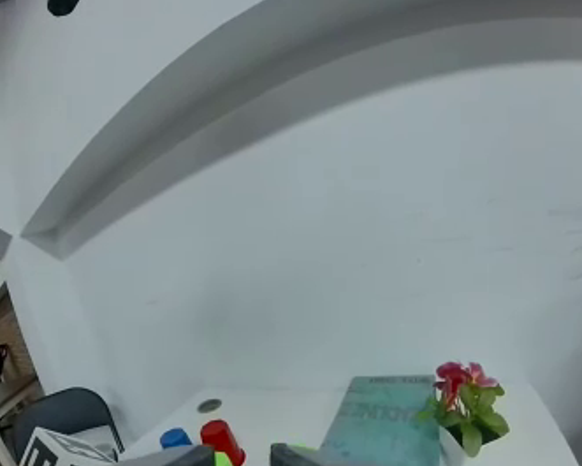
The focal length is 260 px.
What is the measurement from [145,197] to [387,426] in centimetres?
78.8

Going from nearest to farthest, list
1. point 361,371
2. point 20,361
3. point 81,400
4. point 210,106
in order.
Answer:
point 361,371, point 210,106, point 81,400, point 20,361

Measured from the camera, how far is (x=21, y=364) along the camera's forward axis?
1650 mm

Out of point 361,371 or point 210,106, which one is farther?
point 210,106

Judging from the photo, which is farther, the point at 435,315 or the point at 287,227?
the point at 287,227

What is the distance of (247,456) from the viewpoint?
344 mm

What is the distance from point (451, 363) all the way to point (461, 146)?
1.164ft

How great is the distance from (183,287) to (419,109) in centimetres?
66.0

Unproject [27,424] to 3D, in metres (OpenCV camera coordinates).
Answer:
(-1.025, 0.673, 0.537)

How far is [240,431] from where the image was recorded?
1.383 ft

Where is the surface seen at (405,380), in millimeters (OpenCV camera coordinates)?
(234, 270, 453)

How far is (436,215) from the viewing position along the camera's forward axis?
18.35 inches

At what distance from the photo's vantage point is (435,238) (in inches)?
18.40

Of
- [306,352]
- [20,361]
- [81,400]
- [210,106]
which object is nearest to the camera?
[306,352]

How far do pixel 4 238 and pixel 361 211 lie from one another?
4.532 feet

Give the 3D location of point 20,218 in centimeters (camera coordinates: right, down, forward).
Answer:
(-105.2, -14.1, 77.1)

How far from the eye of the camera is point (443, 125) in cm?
45.8

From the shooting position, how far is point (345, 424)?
357mm

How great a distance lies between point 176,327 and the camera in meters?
0.691

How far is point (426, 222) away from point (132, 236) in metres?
0.761

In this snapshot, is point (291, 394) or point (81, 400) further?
point (81, 400)

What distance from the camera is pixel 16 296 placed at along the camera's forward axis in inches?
33.36

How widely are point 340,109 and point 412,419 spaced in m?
0.549
